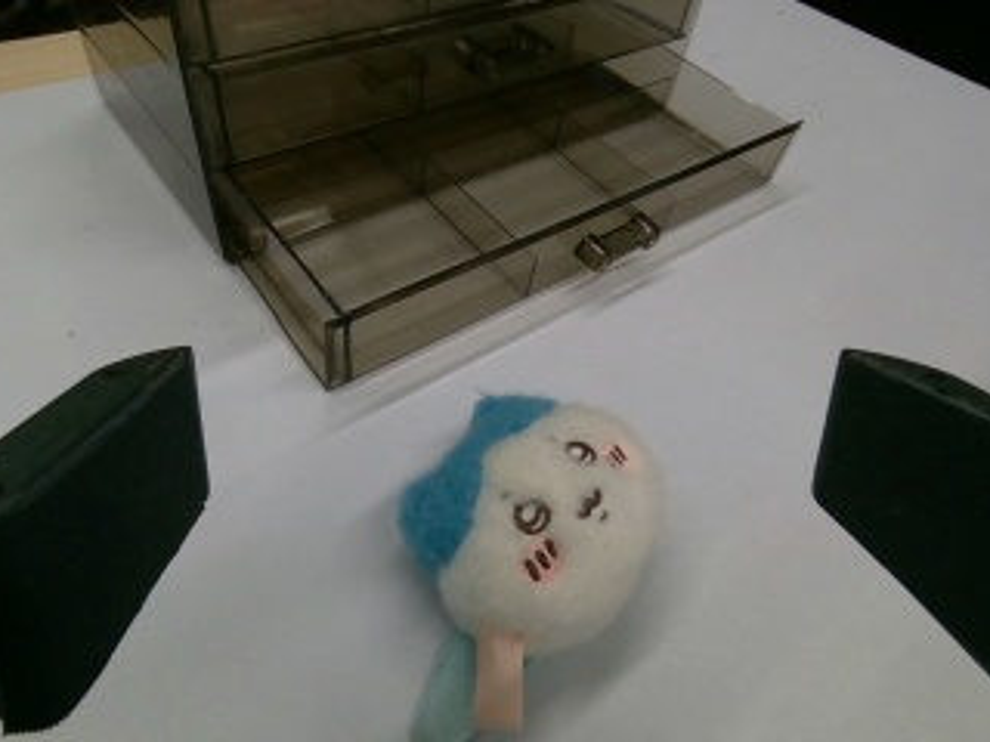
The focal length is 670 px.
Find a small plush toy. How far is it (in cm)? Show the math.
Pixel: (527, 517)
Opposite edges: (428, 572), (644, 556)
Span in pixels = √((644 - 428)² + (572 - 556)²) = 217 px
True span ≈ 4.8 cm
Depth = focal length × true span / span in pixels = 670 × 4.8 / 217 = 14.8 cm
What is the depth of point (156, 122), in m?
0.231
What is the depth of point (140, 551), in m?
0.078
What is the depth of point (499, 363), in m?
0.219
